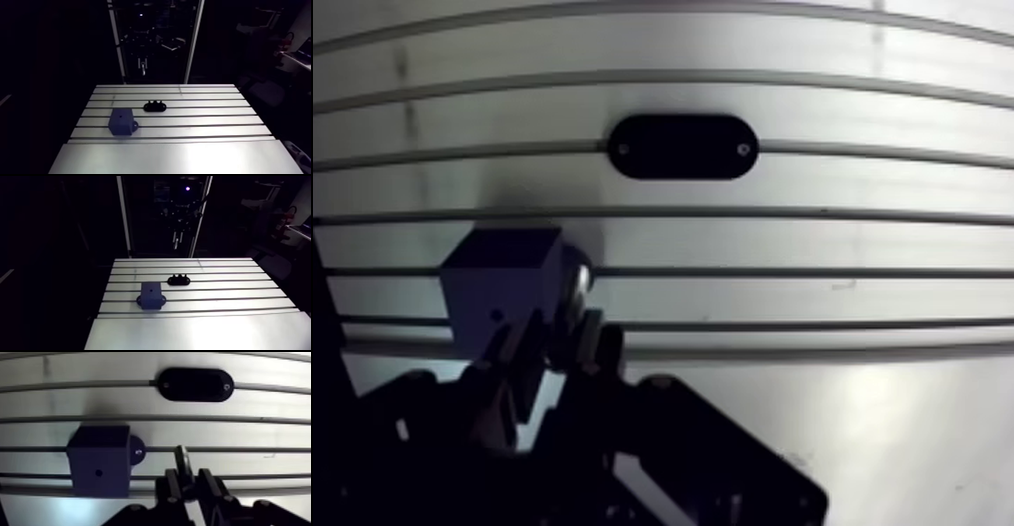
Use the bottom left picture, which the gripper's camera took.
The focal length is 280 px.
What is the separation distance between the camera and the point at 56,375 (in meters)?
0.37

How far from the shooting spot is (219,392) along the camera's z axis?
0.37 m

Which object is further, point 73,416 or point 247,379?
point 73,416

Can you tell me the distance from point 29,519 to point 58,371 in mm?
273

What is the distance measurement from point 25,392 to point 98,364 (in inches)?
4.62

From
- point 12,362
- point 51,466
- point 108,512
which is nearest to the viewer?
point 12,362

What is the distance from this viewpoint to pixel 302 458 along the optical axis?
1.418 feet

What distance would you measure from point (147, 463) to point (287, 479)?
245 millimetres

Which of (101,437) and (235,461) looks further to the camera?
(235,461)

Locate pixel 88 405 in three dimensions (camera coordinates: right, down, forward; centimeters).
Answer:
(-9.4, -4.8, 38.9)

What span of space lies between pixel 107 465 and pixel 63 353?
0.539 ft

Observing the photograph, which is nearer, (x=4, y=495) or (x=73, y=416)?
(x=73, y=416)

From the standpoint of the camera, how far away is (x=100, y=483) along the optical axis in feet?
1.18

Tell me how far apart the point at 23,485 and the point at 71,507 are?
9.3 centimetres

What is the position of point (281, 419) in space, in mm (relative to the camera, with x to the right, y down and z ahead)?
(198, -31, 410)

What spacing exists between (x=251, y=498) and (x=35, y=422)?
1.203 ft

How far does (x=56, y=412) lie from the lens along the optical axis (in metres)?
0.39

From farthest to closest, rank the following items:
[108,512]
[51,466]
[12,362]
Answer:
1. [108,512]
2. [51,466]
3. [12,362]

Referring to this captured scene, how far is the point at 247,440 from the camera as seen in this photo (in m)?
0.42

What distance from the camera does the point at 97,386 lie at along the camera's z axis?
1.252 feet

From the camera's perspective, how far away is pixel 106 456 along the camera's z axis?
0.34 meters

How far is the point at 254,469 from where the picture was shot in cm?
43.8

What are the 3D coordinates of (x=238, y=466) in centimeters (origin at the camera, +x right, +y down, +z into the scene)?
(13.3, 4.2, 43.4)
